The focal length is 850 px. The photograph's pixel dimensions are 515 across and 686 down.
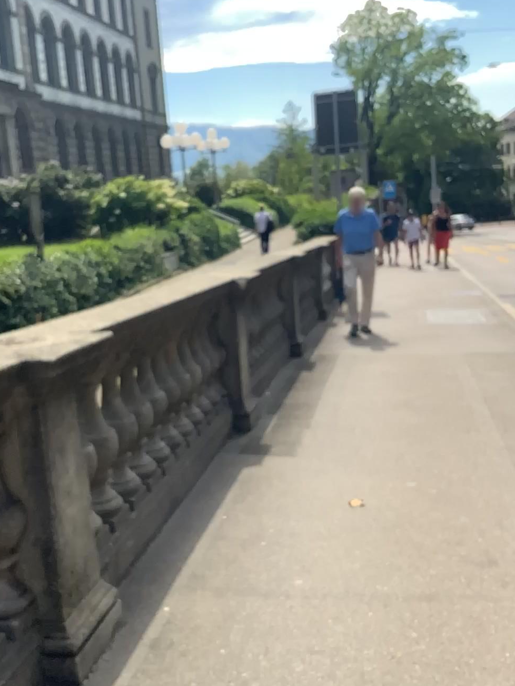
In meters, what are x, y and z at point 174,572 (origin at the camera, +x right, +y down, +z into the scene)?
(-0.33, 0.92, 3.40)

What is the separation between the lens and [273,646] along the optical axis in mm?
2838

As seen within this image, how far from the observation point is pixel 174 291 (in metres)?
4.09

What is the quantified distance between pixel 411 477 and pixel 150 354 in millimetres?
1584

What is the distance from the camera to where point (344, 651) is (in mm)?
2813

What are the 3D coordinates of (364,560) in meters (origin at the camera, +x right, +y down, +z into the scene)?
(0.44, 0.90, 3.55)

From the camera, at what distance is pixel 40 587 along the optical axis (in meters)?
2.64

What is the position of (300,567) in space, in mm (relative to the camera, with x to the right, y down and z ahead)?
(176, 917, 3472)

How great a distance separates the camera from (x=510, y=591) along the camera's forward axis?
3.21 meters

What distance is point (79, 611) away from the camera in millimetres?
2779

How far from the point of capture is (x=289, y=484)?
4.51 metres

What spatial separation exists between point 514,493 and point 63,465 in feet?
8.44

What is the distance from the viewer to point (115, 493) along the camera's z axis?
346 centimetres

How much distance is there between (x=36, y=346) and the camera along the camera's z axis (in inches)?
97.3
